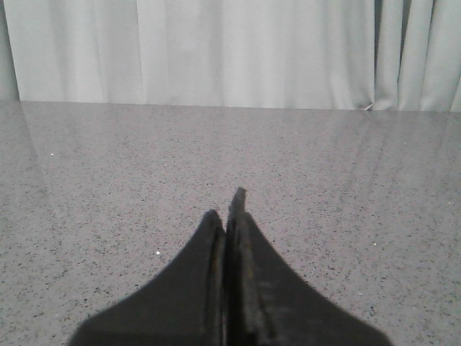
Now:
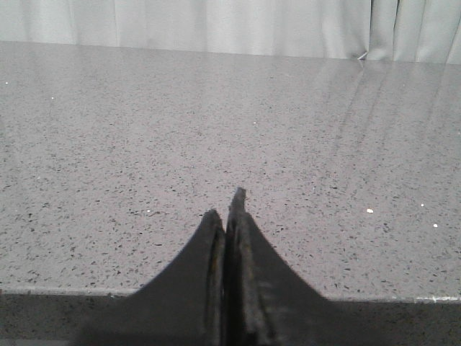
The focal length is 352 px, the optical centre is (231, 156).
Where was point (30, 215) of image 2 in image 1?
[84, 300]
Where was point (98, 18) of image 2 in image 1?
[126, 80]
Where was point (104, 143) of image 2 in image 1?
[137, 221]
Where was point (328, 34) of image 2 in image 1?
[335, 88]
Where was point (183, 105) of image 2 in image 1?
[203, 174]
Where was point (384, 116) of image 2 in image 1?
[382, 182]
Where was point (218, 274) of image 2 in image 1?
on the gripper
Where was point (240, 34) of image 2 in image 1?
[254, 90]
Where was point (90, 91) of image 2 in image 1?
[123, 160]
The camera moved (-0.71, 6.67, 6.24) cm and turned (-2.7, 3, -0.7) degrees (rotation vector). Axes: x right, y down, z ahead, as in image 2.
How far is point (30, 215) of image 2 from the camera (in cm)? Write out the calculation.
Same point in image 1: (84, 300)
Lens distortion: small
Corrected for the turn = (84, 300) rotated by (2.7, -3, 0.7) degrees = (63, 282)
Shift in y = 282 - 215 = 67 px
Pixels from centre = 282 - 156 = 126 px
Depth = (focal length * move down - pixels from centre * move ahead) / shift = (352 * 6.67 - 126 * 6.24) / 67 = (2347.84 - 786.24) / 67 = 1561.6 / 67 = 23.3 cm
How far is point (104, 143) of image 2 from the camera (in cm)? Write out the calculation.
Same point in image 1: (137, 221)
Lens distortion: small
Corrected for the turn = (137, 221) rotated by (2.7, -3, 0.7) degrees = (117, 204)
Shift in y = 204 - 143 = 61 px
Pixels from centre = 204 - 156 = 48 px
Depth = (focal length * move down - pixels from centre * move ahead) / shift = (352 * 6.67 - 48 * 6.24) / 61 = (2347.84 - 299.52) / 61 = 2048.32 / 61 = 33.6 cm
